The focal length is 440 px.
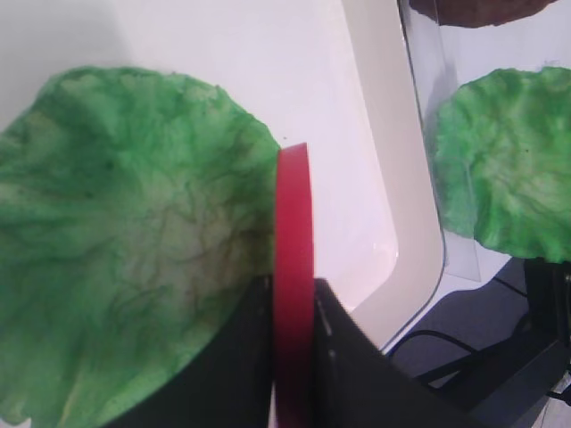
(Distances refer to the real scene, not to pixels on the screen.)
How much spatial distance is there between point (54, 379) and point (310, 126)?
13.2 centimetres

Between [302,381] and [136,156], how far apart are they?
0.08m

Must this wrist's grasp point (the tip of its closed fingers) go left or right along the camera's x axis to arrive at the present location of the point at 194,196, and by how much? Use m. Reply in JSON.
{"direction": "left", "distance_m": 0.032}

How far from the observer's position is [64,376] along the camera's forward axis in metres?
0.13

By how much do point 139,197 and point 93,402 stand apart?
0.06 m

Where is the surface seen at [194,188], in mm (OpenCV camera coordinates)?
(-30, -2, 145)

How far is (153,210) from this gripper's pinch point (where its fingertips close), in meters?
0.05

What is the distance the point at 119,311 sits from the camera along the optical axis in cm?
13.5

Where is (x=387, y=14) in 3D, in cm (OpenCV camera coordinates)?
(4.2, -7.5, 18.5)

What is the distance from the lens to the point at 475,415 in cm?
35.4

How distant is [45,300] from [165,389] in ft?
0.24

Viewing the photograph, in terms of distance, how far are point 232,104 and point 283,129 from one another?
0.134 feet

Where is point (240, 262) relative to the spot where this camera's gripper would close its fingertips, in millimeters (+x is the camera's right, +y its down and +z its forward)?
(-18, -3, 37)

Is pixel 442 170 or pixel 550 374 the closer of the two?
pixel 442 170

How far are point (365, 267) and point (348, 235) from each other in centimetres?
2.4

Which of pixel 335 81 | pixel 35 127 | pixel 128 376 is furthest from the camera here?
pixel 335 81

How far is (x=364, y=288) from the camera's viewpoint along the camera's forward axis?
23.4 centimetres

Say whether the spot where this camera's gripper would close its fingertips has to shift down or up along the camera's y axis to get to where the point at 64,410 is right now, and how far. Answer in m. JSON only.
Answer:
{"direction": "down", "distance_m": 0.035}

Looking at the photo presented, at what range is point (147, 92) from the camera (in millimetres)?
128

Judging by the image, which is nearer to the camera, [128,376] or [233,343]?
[233,343]

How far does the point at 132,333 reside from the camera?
0.451ft

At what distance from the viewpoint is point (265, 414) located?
92mm

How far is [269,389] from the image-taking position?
0.10 metres

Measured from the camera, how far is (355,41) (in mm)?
198

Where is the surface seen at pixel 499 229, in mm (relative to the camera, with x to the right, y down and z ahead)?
(127, 21, 262)

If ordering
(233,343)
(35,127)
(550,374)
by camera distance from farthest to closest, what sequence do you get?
(550,374)
(35,127)
(233,343)

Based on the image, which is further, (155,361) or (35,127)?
(155,361)
